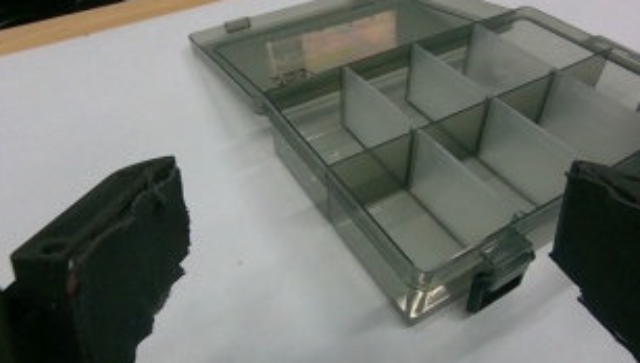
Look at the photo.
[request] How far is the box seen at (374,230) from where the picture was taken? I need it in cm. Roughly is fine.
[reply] 17cm.
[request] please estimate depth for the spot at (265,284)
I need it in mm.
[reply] 205mm.
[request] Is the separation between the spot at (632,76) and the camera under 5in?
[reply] No.
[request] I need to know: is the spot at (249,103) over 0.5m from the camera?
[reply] No.
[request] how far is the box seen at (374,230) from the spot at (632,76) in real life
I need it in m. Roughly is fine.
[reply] 0.19m.
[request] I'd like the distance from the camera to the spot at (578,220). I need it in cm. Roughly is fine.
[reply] 9cm.
